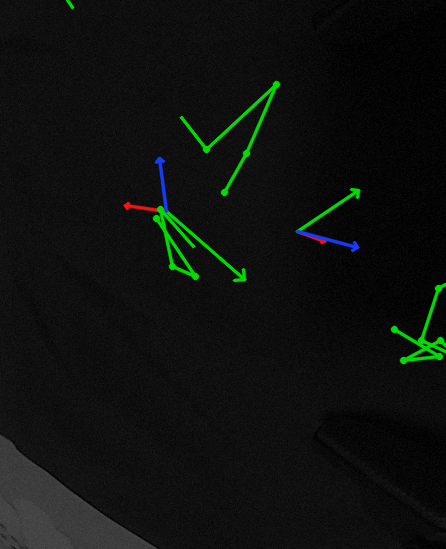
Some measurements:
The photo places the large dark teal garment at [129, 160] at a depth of 13.4 cm.
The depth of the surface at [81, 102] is 13.7 cm.
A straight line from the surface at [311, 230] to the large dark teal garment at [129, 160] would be 6.0 cm long.
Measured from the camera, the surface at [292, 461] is 12.7 cm away.
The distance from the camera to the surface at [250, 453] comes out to 13.4 cm.
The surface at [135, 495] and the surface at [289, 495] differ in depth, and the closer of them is the surface at [289, 495].
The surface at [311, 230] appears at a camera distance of 11.1 cm.
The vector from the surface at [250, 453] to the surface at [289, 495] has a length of 1.9 cm.
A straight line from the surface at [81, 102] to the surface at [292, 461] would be 13.0 cm long.
